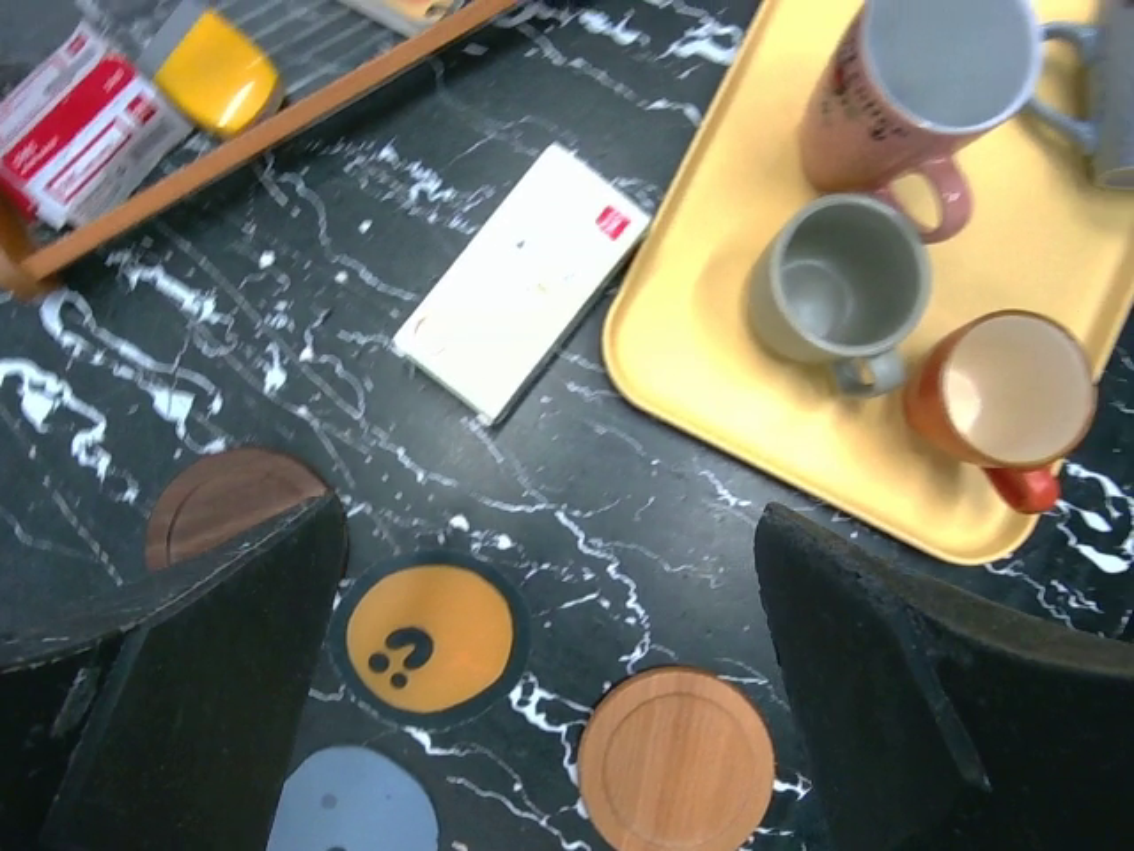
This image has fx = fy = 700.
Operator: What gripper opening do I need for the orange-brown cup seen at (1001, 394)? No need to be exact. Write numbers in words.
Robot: Seven centimetres
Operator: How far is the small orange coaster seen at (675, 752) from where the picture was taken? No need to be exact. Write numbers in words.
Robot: Thirty-one centimetres
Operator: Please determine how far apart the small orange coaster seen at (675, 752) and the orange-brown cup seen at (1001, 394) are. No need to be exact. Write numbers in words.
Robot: Twenty-two centimetres
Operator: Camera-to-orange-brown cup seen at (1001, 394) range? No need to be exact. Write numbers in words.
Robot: Thirty-one centimetres
